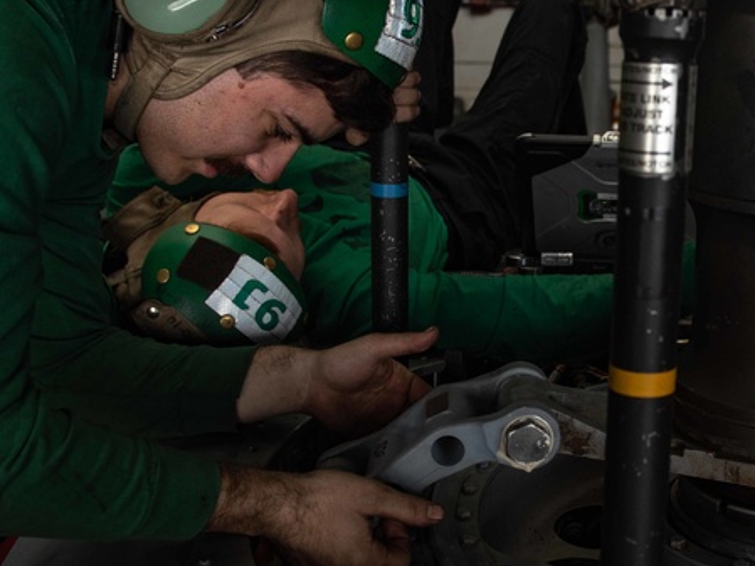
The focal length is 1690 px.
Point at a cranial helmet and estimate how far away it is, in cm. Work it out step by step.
Location: (253, 15)
Endpoints: (125, 19), (421, 9)
Size in the image = √((421 − 125)² + (19 − 9)²) = 296 px
Actual size ≈ 23.8 cm
Distance = focal length × actual size ÷ size in the image = 1690 × 23.8 ÷ 296 = 135.9 cm
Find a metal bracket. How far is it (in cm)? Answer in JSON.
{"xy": [580, 430], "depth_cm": 133.3}
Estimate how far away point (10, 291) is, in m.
1.25
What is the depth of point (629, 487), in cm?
104.3
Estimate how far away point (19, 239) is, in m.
1.26
